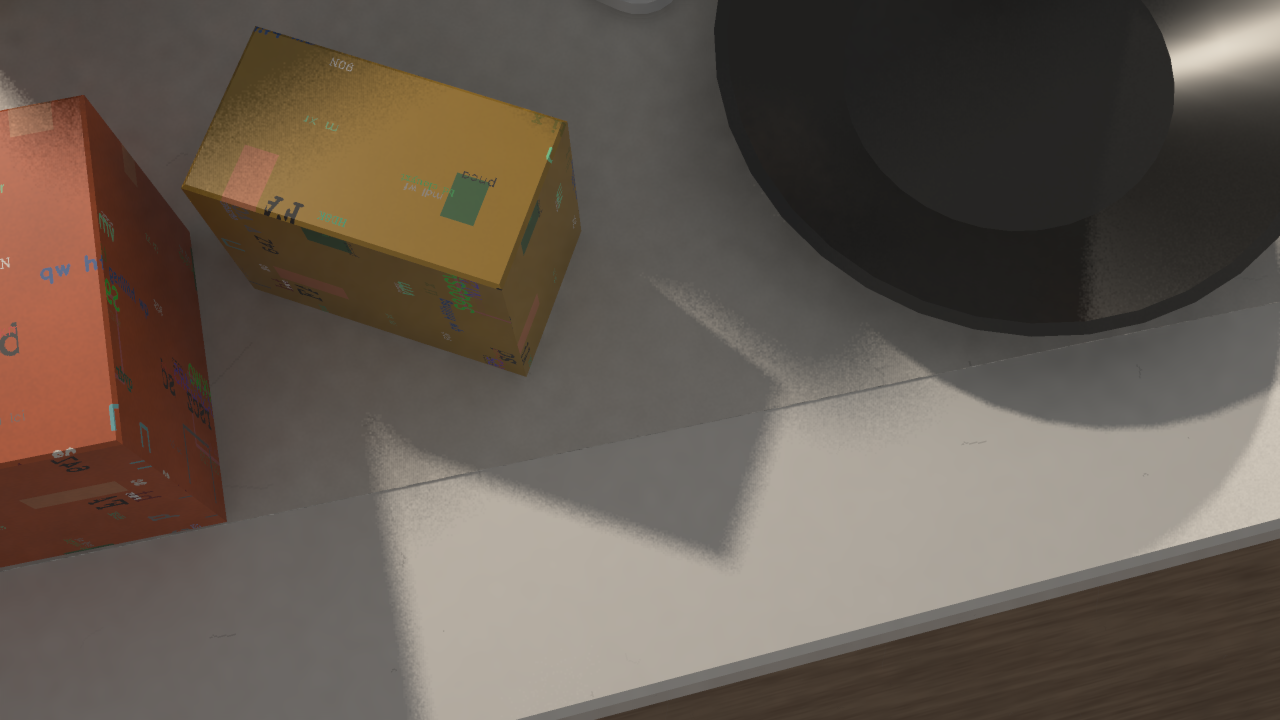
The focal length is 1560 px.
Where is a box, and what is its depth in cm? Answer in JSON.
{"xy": [390, 198], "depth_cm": 30.3}
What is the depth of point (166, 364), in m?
0.319
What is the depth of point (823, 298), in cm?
35.9
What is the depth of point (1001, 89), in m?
0.369
